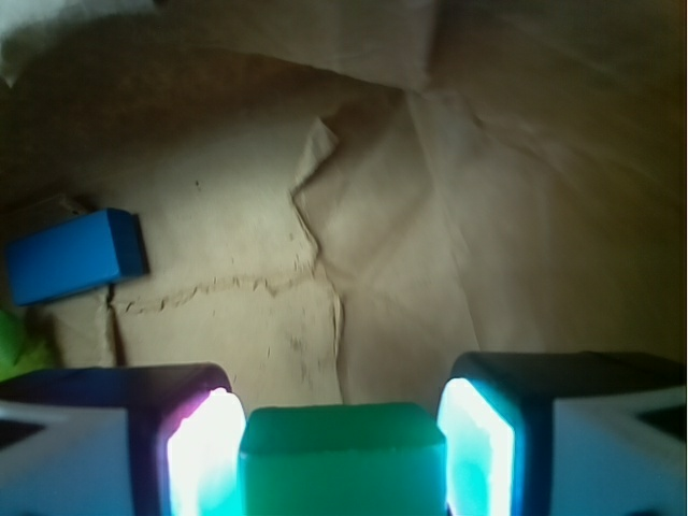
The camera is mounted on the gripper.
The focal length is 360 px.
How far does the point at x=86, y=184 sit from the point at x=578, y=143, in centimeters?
~22.1 cm

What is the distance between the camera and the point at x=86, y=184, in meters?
~0.157 m

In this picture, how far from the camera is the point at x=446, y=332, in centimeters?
~14.6 cm

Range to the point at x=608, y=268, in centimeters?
~14.5 cm

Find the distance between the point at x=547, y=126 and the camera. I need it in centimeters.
~14.8 cm

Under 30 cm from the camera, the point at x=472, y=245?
Yep

